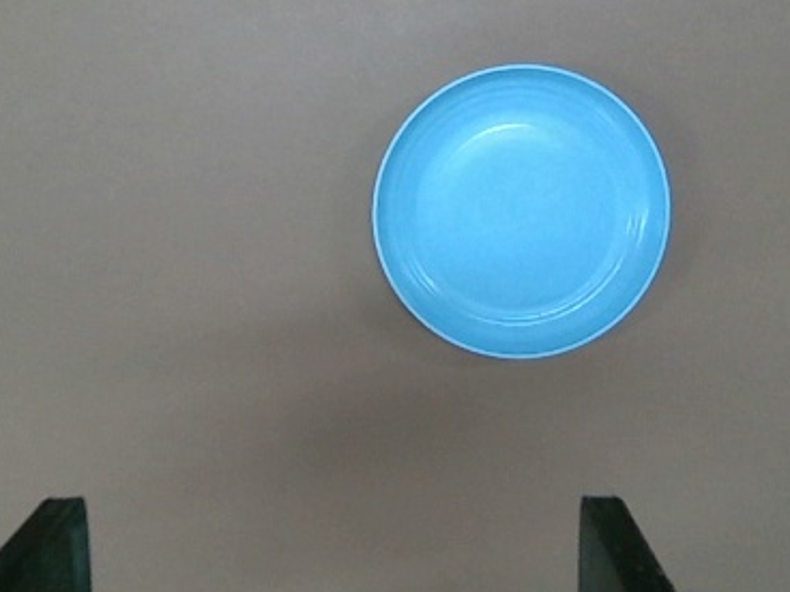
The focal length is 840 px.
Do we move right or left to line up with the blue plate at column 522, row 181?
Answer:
Right, as far as I can tell.
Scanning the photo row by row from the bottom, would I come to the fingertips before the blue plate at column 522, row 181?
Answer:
Yes.
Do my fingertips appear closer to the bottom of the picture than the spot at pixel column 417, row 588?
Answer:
No.
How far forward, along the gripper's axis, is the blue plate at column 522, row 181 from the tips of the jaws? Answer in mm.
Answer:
Approximately 410 mm.
